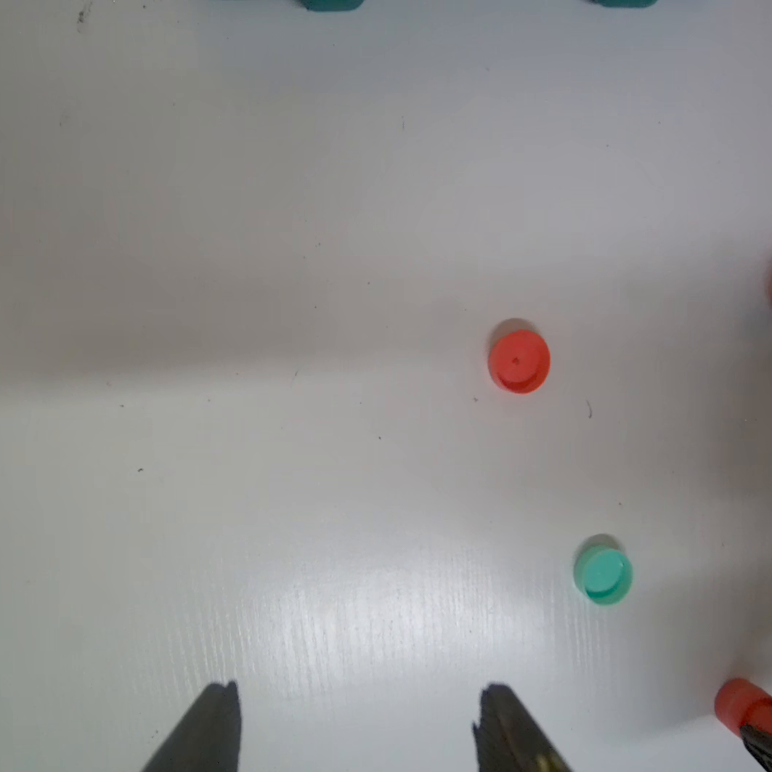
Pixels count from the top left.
1. Suppose the gripper picks items starting from the bottom of the frame and working up. Which of the loose green cap near x=603, y=573 or the loose red cap near x=519, y=362 does it pick second?
the loose red cap
2. If the image gets a direction arrow showing which way the loose red cap near x=519, y=362 must move to reach the gripper, does it point right or left?
left
3. If the robot shifts sideways to the camera's right, does it go away from or toward the loose green cap near x=603, y=573?
toward
4. To reach the loose green cap near x=603, y=573 from the image centre, should the gripper move away from or towards the image's right edge?
towards
